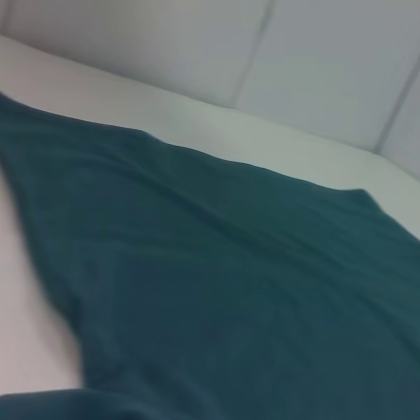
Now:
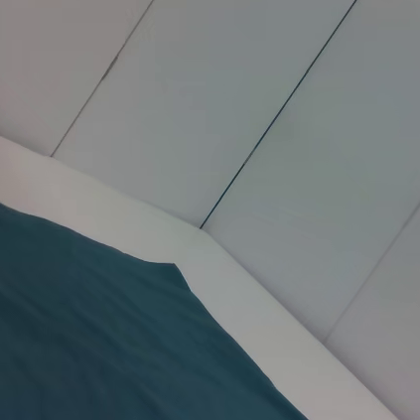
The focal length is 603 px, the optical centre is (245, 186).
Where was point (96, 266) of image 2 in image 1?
[298, 198]
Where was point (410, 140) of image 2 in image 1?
out of view
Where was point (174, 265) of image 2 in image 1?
[363, 190]
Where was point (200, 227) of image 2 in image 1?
[374, 152]
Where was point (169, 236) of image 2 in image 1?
[349, 165]
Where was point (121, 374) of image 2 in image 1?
[347, 286]
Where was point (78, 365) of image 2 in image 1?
[311, 280]
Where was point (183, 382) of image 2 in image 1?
[400, 290]
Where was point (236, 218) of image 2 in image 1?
[411, 138]
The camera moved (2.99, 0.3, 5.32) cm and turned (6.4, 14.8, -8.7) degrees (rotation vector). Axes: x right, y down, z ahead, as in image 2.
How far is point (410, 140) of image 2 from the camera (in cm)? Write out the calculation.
Match in image 1: out of view, so can't triangulate
Depth ~ 108.7 cm
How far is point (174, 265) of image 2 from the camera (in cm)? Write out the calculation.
Match in image 1: (363, 190)
Lens distortion: small
Without the rotation = (363, 190) rotated by (-6.4, -14.8, 8.7) degrees = (199, 263)
Shift in x = 199 - 174 = 25 px
Pixels from centre = 199 - 245 = -46 px
Depth = (focal length * move right - pixels from centre * move ahead) / shift = (603 * 2.99 - (-46) * 5.32) / 25 = (1802.97 - (-244.72)) / 25 = 2047.69 / 25 = 81.9 cm
